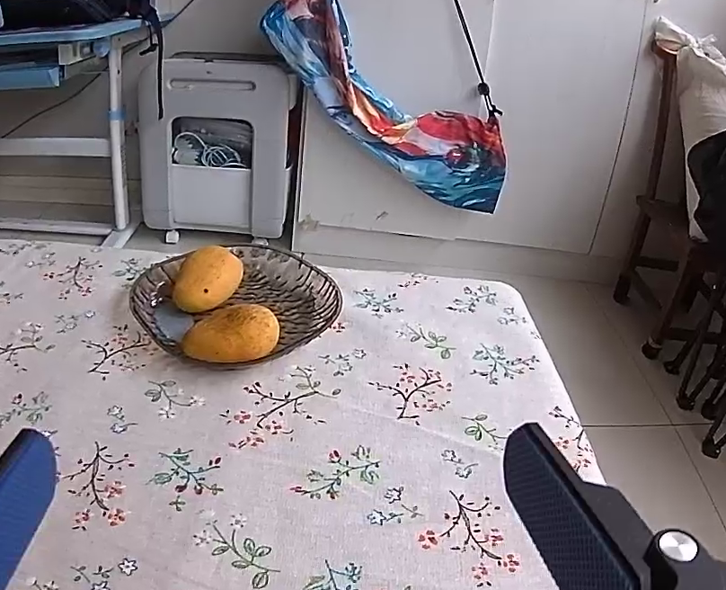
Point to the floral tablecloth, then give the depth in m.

(x=191, y=487), 0.266 m

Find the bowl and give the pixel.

(x=299, y=308)

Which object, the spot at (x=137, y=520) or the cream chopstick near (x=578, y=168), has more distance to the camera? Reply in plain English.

I can't tell, because I don't see any cream chopstick.

